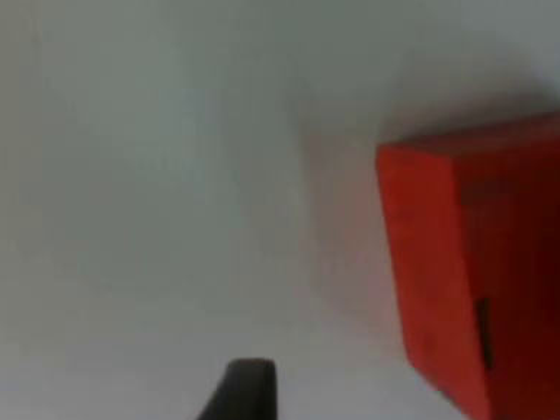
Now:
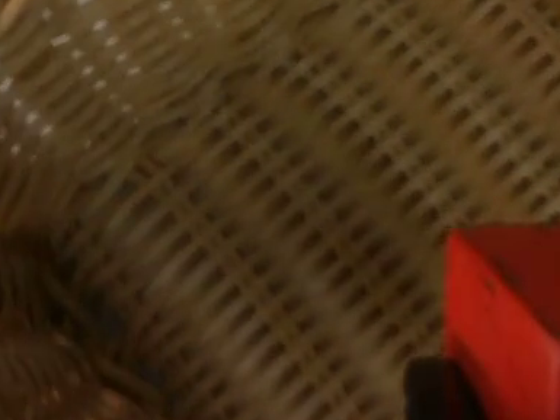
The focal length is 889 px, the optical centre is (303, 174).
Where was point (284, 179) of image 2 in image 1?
out of view
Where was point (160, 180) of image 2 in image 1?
out of view
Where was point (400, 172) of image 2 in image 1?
out of view
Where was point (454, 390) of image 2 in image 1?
on the gripper
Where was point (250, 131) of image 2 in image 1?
out of view
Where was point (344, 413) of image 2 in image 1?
out of view
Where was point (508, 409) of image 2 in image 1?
on the gripper
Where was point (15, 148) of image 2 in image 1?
out of view
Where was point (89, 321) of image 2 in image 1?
out of view
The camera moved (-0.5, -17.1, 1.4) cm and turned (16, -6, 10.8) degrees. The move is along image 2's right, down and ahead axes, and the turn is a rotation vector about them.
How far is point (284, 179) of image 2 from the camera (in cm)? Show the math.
Match in image 1: out of view, so can't triangulate
Estimated depth ~ 20.6 cm
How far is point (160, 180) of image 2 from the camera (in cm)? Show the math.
Match in image 1: out of view, so can't triangulate
Estimated depth ~ 20.3 cm
